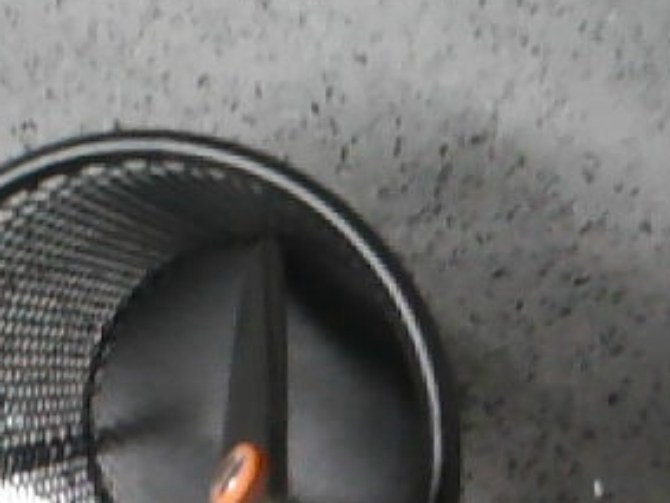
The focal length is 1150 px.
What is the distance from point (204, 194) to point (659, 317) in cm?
10.6

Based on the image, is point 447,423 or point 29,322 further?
point 29,322

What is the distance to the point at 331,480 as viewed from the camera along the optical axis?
23.2 centimetres

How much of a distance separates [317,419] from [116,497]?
4.8 cm

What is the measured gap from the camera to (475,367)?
248 mm

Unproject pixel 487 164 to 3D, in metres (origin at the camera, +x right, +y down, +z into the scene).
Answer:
(0.033, -0.019, 0.253)

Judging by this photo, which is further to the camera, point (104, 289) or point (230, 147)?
point (104, 289)

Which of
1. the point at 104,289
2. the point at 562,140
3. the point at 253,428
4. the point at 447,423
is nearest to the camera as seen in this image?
the point at 447,423

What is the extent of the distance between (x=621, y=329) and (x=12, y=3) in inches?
6.17

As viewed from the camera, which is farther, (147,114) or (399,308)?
(147,114)

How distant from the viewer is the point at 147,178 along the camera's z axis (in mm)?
180

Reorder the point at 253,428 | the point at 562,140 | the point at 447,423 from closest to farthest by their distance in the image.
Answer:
the point at 447,423 < the point at 253,428 < the point at 562,140

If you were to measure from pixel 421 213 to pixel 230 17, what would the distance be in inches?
2.47

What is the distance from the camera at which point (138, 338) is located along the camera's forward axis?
0.246 metres

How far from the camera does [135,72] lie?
26.6cm

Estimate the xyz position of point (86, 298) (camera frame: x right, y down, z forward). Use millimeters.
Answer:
(-49, 9, 226)

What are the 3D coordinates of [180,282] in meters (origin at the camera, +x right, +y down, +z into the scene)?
(-0.033, 0.007, 0.245)

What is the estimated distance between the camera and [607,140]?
25.0 centimetres

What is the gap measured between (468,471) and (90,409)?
8.2cm

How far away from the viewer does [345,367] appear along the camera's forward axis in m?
0.233

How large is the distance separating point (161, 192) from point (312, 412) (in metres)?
0.066

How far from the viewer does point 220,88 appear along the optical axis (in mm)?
262

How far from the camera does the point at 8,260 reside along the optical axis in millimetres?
190
